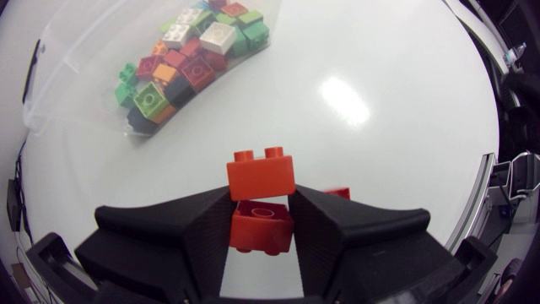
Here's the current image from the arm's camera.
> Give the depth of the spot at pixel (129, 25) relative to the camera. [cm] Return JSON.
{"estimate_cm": 18.5}
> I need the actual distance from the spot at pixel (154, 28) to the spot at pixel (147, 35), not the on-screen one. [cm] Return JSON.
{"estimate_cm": 0.7}
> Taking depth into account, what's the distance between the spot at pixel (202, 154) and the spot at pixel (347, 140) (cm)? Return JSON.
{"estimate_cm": 17.8}
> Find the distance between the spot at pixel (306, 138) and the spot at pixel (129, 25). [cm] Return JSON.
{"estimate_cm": 28.8}
